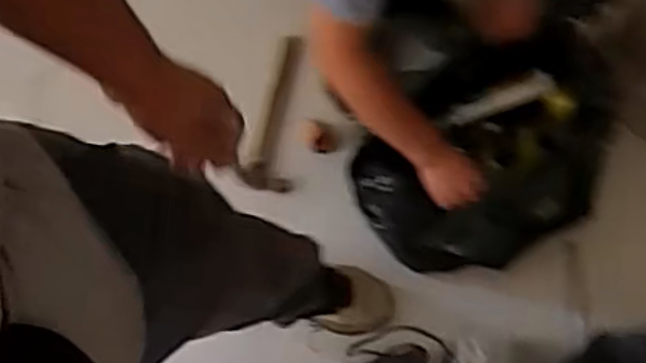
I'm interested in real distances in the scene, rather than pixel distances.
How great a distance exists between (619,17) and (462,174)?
462 millimetres

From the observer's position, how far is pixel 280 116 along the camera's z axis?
162.1 centimetres

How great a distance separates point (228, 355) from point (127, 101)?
0.773 meters

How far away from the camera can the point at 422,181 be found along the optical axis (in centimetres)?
137.3

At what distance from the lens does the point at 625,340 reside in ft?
3.901

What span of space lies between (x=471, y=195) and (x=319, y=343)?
1.213 ft

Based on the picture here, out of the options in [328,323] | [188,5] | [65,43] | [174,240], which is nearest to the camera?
[65,43]

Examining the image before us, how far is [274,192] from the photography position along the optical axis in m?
1.575

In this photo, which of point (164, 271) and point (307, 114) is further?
point (307, 114)

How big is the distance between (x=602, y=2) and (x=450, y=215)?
1.495 ft

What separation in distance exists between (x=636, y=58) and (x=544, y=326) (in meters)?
0.558

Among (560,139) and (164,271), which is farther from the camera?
(560,139)

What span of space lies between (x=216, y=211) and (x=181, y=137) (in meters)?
0.093

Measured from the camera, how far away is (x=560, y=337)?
1.452 m

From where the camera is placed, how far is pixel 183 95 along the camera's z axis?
2.309 feet

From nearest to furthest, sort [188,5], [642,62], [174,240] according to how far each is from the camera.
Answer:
[174,240]
[642,62]
[188,5]

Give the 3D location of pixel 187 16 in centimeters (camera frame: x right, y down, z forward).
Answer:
(-29.7, -36.1, 178.6)

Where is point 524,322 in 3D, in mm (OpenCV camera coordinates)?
(360, 251, 1469)

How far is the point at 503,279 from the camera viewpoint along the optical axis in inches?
58.65

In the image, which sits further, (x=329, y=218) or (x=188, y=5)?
(x=188, y=5)

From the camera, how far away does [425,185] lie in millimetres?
1372

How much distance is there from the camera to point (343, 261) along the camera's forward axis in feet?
4.939

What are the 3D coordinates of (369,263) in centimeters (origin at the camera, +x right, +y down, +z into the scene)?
(8.5, 15.0, 150.1)
